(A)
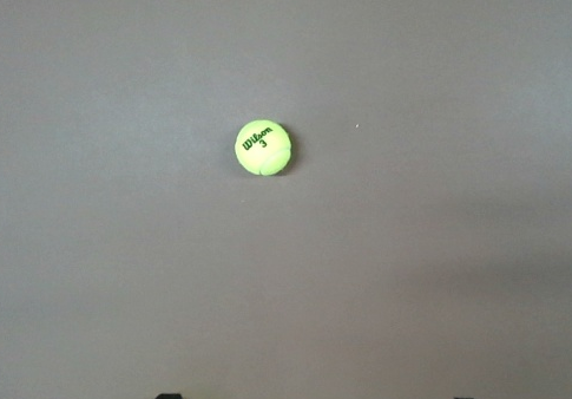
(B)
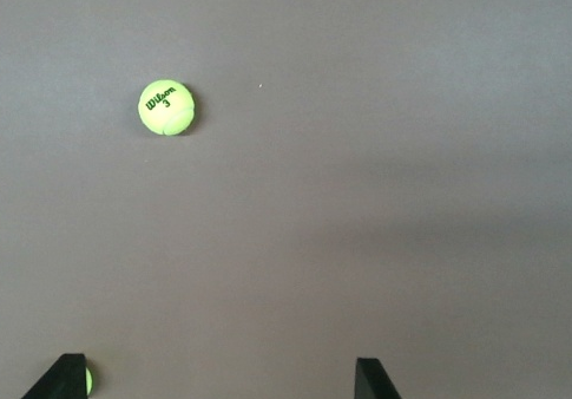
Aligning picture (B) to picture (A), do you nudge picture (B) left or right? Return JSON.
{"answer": "right"}

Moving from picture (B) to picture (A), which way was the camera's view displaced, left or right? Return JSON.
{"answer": "left"}

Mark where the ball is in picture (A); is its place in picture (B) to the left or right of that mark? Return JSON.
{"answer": "left"}

